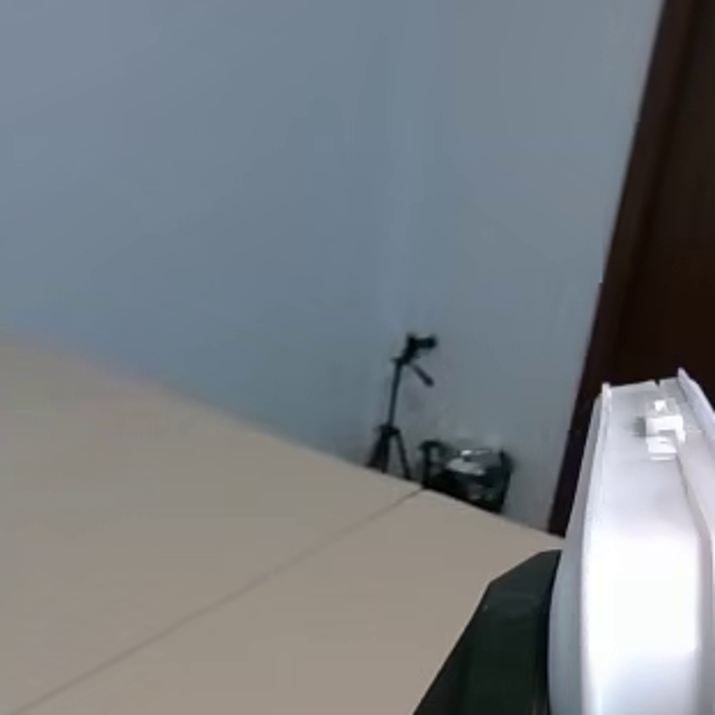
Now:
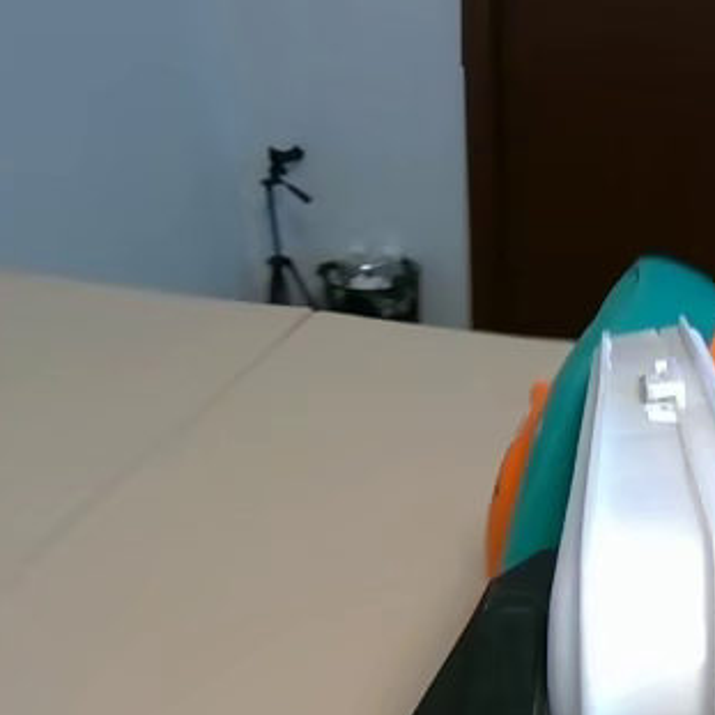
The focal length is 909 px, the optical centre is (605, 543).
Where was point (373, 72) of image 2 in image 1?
[517, 290]
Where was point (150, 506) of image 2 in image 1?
[244, 626]
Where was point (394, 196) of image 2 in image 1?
[508, 396]
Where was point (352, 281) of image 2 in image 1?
[450, 462]
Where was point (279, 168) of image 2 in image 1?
[412, 352]
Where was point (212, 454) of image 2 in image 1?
[310, 591]
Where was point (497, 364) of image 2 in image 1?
hidden
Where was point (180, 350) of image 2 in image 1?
[302, 492]
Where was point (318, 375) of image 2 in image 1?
[419, 542]
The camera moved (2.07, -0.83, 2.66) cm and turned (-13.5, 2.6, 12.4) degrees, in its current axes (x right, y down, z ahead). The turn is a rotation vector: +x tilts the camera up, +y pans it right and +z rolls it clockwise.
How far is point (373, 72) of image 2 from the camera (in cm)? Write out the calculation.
Same point in image 1: (517, 290)
Lens distortion: small
With the camera's turn undone = (517, 290) rotated by (13.5, -2.6, -12.4) degrees = (382, 71)
Shift in x = 382 - 373 = 9 px, too small to triangulate
Estimated depth ≈ 211.8 cm
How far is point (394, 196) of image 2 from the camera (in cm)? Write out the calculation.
Same point in image 1: (508, 396)
Lens distortion: small
With the camera's turn undone = (508, 396) rotated by (13.5, -2.6, -12.4) degrees = (402, 195)
Shift in x = 402 - 394 = 8 px, too small to triangulate
Estimated depth ≈ 226.9 cm
